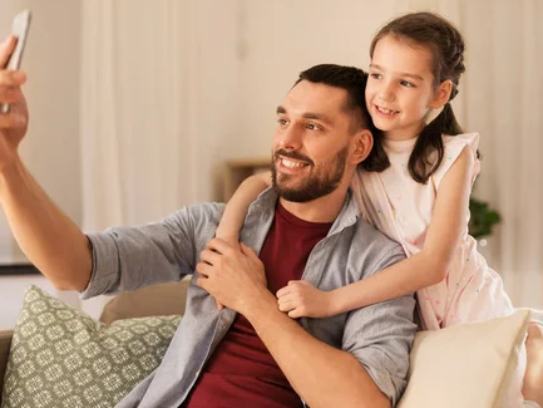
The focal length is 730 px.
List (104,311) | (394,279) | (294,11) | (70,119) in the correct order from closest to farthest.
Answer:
(394,279), (104,311), (70,119), (294,11)

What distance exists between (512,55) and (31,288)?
240 cm

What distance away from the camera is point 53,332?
1689 millimetres

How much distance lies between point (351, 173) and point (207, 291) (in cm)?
42

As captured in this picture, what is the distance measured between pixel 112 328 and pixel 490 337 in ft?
3.04

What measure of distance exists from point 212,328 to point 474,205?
6.14 ft

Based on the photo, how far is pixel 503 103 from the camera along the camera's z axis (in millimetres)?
3286

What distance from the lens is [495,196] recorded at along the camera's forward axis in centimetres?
327

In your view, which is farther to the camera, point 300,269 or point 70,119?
point 70,119

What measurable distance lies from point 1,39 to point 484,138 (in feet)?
6.76

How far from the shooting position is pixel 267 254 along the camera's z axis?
158cm

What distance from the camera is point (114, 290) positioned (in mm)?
1477

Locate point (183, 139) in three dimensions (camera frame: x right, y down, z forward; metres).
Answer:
(-0.41, -0.30, 3.45)

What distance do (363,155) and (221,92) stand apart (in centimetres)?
245

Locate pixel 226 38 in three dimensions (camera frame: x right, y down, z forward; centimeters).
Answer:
(-25, -91, 407)

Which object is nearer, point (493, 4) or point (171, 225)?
point (171, 225)

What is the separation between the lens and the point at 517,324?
1.21 metres

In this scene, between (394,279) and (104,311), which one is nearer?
(394,279)

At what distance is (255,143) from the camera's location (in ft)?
13.4

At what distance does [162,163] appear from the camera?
3281 millimetres

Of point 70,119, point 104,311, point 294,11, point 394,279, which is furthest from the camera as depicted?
point 294,11

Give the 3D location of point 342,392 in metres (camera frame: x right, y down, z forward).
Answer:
(0.12, 0.33, 1.28)

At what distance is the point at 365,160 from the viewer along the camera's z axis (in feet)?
5.48
